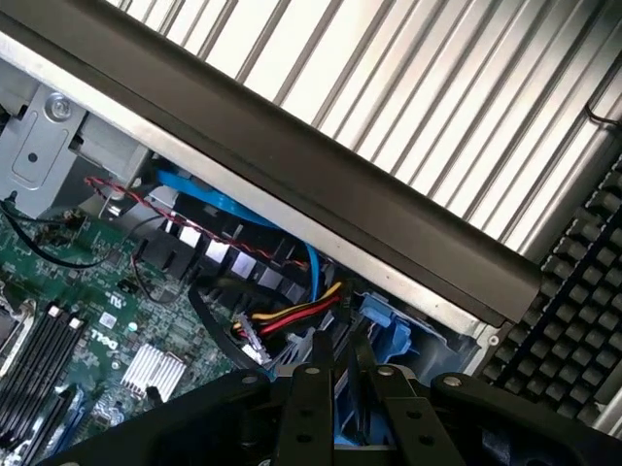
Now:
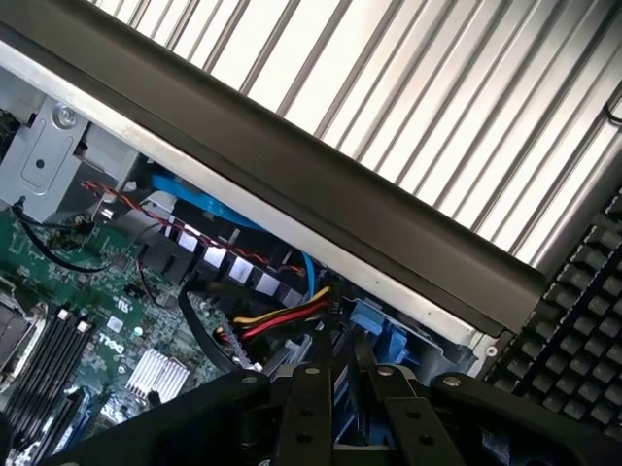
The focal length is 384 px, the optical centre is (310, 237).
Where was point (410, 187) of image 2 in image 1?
[405, 178]
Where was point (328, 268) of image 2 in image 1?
[336, 263]
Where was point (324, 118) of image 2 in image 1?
[320, 109]
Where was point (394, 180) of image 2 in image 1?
[389, 170]
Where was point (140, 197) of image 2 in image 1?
[143, 193]
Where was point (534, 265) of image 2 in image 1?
[523, 256]
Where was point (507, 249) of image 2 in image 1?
[498, 240]
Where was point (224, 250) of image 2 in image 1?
[227, 246]
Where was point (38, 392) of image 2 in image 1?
[27, 391]
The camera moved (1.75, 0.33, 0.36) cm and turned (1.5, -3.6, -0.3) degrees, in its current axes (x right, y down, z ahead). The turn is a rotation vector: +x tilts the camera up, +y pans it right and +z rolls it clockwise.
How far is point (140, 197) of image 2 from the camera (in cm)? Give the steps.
Same point in image 1: (143, 193)
Lens distortion: small
Without the rotation = (143, 193) rotated by (-1.5, 3.6, 0.3) degrees = (172, 203)
Shift in x = 172 - 140 = 32 px
Pixels from centre = 172 - 310 = -138 px
Depth = (focal length · move right - pixels from centre · move ahead) / shift = (384 · 1.75 - (-138) · 0.36) / 32 = (672 - (-49.68)) / 32 = 721.68 / 32 = 22.6 cm
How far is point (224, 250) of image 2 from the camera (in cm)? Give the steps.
Same point in image 1: (227, 246)
Lens distortion: small
Without the rotation = (227, 246) rotated by (-1.5, 3.6, 0.3) degrees = (252, 256)
Shift in x = 252 - 224 = 28 px
Pixels from centre = 252 - 310 = -58 px
Depth = (focal length · move right - pixels from centre · move ahead) / shift = (384 · 1.75 - (-58) · 0.36) / 28 = (672 - (-20.88)) / 28 = 692.88 / 28 = 24.7 cm
